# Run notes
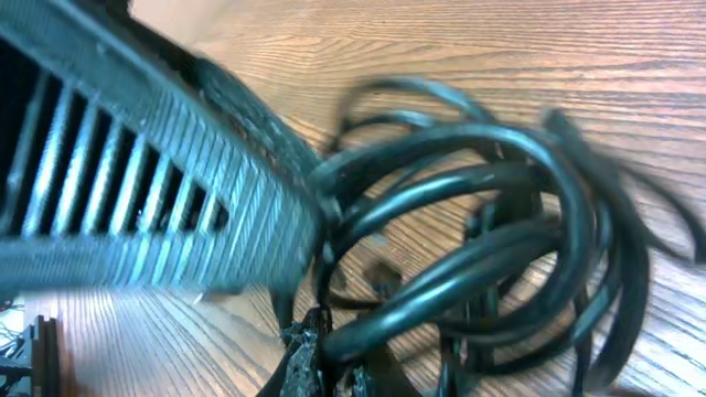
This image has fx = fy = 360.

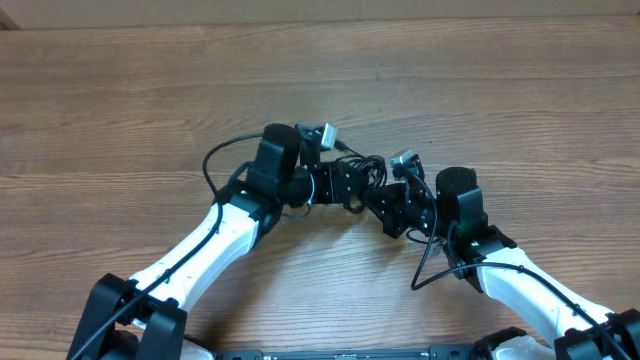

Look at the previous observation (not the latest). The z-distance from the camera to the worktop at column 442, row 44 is 0.330 m.
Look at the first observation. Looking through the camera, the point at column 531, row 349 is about 0.172 m away.
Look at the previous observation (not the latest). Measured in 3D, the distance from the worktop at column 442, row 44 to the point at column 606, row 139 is 0.176 m.
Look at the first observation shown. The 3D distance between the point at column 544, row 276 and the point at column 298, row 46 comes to 0.429 m.
